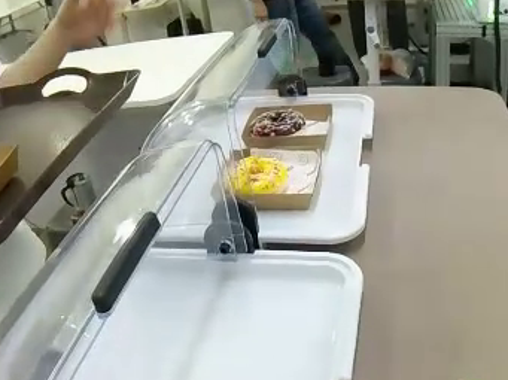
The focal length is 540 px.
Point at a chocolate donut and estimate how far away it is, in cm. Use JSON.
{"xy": [276, 124], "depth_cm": 86.0}
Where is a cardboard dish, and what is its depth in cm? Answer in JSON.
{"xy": [312, 136], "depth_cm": 83.0}
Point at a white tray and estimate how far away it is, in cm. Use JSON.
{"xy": [186, 344], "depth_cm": 54.4}
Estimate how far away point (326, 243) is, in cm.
63.1
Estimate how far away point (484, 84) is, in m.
2.503
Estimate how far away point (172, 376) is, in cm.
51.5
